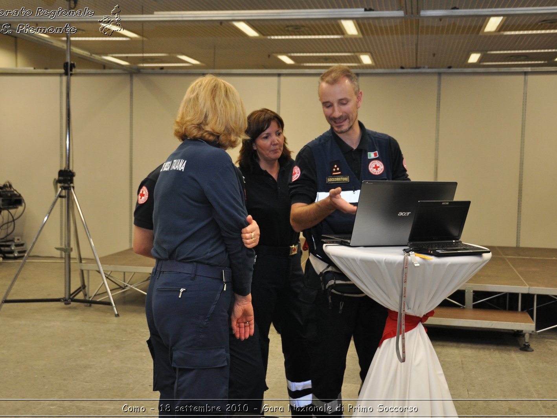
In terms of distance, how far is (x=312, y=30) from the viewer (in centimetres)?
719

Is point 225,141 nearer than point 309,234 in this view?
Yes

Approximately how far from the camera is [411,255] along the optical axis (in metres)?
1.85

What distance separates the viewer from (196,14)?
16.3 feet

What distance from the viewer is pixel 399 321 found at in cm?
195

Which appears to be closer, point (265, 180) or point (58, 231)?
point (265, 180)

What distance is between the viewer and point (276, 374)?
348cm

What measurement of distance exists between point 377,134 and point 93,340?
2.82m

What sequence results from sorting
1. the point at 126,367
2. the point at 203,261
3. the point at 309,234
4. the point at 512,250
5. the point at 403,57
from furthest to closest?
1. the point at 403,57
2. the point at 512,250
3. the point at 126,367
4. the point at 309,234
5. the point at 203,261

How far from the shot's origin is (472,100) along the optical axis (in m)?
6.31

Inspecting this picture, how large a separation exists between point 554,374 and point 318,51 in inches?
255

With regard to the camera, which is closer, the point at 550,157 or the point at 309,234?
the point at 309,234

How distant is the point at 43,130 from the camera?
290 inches

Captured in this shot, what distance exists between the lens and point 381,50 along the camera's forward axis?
332 inches

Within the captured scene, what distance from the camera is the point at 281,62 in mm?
10182

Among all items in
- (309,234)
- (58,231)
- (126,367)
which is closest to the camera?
(309,234)

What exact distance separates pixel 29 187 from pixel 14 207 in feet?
1.66

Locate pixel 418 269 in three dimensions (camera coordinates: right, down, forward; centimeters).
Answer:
(48, 21, 185)

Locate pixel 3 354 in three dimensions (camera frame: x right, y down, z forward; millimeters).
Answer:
(-1924, 1014, 3678)

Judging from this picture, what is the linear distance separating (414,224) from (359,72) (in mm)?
4825

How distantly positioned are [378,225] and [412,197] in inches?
6.4

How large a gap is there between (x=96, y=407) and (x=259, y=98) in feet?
15.3

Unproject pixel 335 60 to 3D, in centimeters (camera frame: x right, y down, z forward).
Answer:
(102, -264, 943)
